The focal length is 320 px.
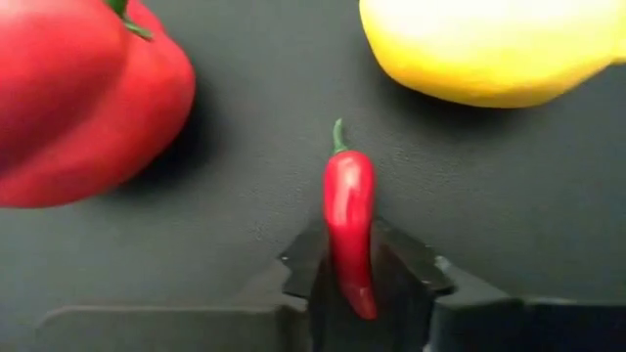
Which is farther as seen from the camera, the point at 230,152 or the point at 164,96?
the point at 230,152

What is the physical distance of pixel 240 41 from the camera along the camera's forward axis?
0.121 metres

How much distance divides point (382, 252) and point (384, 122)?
0.048 metres

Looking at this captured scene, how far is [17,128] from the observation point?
66 mm

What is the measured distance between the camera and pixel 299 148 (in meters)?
0.112

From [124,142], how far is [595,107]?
143 millimetres

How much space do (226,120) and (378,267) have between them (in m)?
0.075

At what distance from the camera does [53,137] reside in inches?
2.85

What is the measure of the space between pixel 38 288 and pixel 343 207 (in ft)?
0.396

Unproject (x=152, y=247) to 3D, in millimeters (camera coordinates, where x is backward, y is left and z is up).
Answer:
(-115, 60, -25)

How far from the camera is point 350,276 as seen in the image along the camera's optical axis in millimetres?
97

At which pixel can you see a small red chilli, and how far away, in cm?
(348, 211), 9.6 cm

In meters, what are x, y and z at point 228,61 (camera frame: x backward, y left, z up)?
(-0.120, 0.033, 0.045)

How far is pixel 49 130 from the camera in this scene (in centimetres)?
7.0

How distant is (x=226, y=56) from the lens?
121 mm

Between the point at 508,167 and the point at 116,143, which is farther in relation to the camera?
the point at 508,167

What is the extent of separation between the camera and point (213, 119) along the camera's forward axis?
11.8cm

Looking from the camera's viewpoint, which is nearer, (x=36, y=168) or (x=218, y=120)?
(x=36, y=168)
